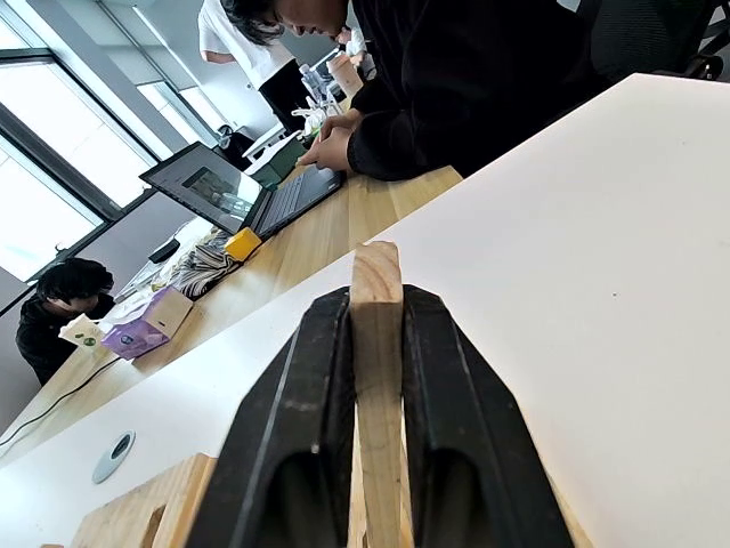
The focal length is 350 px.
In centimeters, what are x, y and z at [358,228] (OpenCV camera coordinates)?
(-1.7, -8.0, 47.7)

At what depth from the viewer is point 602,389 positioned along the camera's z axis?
16.0cm

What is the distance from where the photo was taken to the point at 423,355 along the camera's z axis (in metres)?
0.07

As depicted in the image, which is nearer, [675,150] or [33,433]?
[675,150]

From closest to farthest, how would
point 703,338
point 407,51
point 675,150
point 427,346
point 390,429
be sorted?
1. point 427,346
2. point 390,429
3. point 703,338
4. point 675,150
5. point 407,51

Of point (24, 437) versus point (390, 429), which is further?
point (24, 437)

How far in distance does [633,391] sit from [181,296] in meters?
0.70

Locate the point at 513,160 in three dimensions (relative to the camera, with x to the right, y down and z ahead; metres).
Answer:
(0.146, -0.130, 0.357)

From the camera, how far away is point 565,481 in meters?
0.14

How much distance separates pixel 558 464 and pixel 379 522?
0.08 m

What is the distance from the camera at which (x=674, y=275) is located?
18.0 centimetres

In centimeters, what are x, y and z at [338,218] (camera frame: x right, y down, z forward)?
(-5.3, -11.0, 55.2)

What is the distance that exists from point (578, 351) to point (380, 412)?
134 millimetres

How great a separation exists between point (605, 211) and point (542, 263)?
0.187ft

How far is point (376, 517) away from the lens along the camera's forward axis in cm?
11.8

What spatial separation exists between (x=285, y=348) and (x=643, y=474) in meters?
0.15

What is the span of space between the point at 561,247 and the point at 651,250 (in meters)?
0.05

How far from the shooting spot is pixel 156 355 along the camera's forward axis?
58.0cm

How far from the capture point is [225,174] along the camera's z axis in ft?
3.10

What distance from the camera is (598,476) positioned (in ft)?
0.45

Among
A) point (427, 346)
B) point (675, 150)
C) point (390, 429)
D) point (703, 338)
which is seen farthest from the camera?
point (675, 150)

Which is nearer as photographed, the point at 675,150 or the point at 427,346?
the point at 427,346

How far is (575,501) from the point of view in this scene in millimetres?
136
